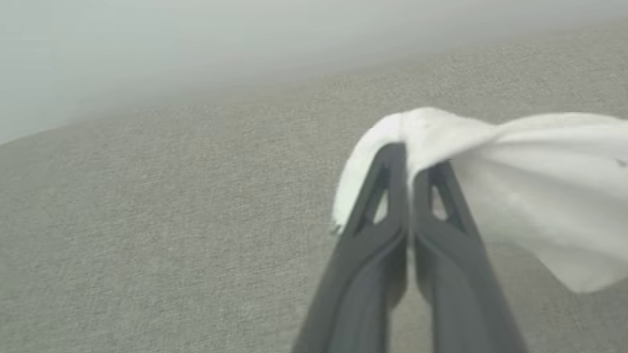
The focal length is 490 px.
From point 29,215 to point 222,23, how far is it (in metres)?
0.279

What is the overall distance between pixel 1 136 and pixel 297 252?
0.560 metres

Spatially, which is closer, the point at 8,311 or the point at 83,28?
the point at 8,311

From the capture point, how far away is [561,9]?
0.541 meters

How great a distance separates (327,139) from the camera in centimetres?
36.5

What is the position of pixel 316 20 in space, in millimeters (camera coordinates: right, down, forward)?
(0, -180, 565)

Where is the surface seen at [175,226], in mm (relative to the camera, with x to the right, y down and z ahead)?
(-86, 31, 348)

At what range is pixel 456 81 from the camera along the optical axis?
0.371 m

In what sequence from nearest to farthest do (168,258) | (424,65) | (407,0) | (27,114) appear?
(168,258) → (424,65) → (407,0) → (27,114)

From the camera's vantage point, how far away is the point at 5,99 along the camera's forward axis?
662 millimetres

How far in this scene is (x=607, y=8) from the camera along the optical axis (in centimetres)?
53.6

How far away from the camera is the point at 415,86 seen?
38.2 cm

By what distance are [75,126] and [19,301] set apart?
0.583 ft

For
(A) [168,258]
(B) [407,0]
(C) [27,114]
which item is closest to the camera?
(A) [168,258]

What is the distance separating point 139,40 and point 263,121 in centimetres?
27.0

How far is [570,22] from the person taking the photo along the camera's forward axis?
55.1 cm

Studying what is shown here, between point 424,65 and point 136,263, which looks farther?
point 424,65

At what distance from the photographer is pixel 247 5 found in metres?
0.554

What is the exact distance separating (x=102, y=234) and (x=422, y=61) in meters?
0.266

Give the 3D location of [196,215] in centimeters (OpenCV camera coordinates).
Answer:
(-7.4, 2.4, 35.0)

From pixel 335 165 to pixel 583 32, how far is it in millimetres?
249

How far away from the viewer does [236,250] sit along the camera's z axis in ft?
1.050
